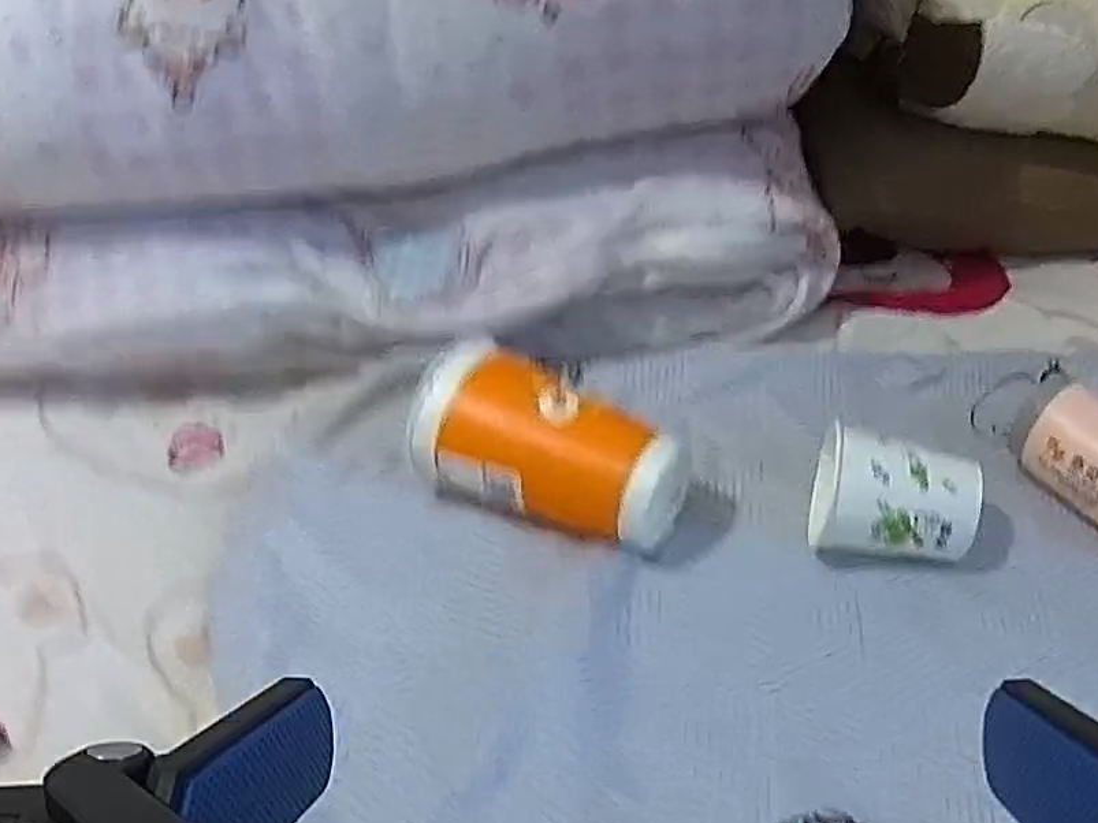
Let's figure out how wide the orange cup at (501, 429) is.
Around 69 millimetres, I'd say.
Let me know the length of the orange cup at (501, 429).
It comes to about 148 millimetres.
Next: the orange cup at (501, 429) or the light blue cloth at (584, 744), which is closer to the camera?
The light blue cloth is the nearer one.
